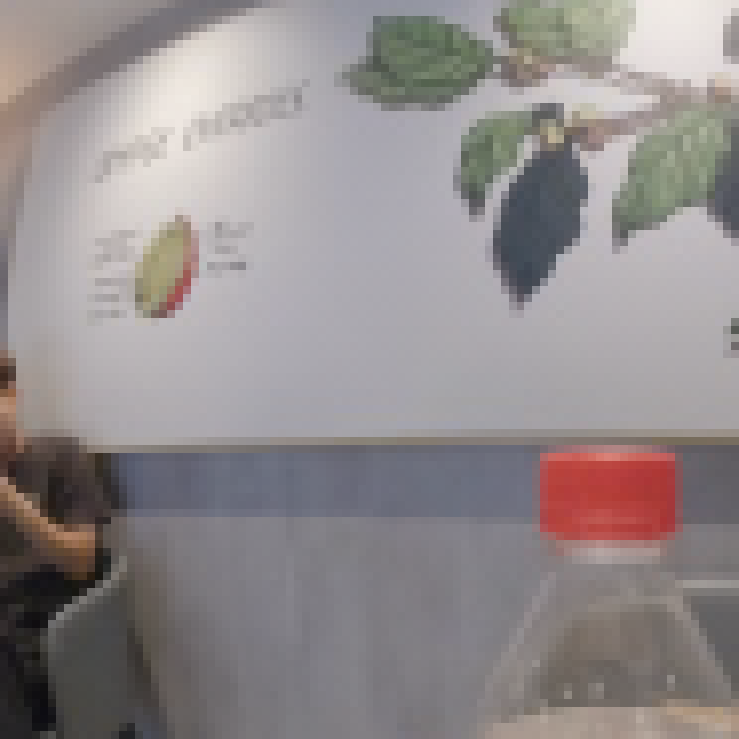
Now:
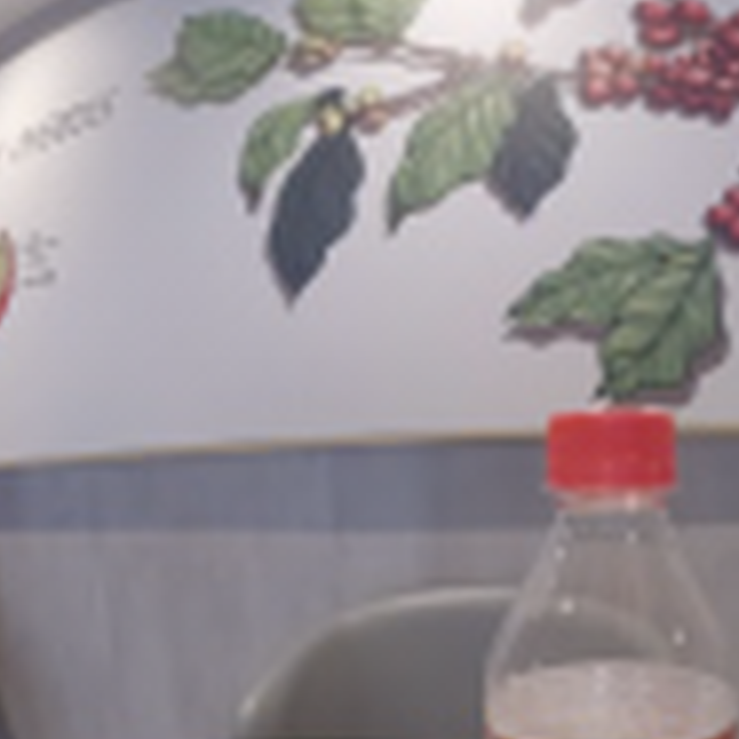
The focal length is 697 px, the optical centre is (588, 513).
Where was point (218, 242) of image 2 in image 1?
[437, 242]
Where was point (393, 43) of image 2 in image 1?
[606, 66]
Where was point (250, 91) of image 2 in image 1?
[460, 98]
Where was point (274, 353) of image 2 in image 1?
[501, 353]
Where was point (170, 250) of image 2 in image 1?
[384, 247]
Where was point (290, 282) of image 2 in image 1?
[518, 285]
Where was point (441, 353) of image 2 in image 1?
[667, 362]
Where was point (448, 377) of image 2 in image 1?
[675, 384]
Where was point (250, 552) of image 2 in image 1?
[465, 539]
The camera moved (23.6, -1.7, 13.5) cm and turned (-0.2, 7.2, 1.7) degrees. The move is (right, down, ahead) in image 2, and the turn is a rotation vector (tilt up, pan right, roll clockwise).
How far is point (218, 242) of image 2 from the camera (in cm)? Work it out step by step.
Match in image 1: (437, 242)
Lens distortion: too large to triangulate
Depth by eye: about 115.2 cm
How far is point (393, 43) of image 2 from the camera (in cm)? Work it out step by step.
Match in image 1: (606, 66)
Lens distortion: too large to triangulate
Depth by eye: about 110.4 cm
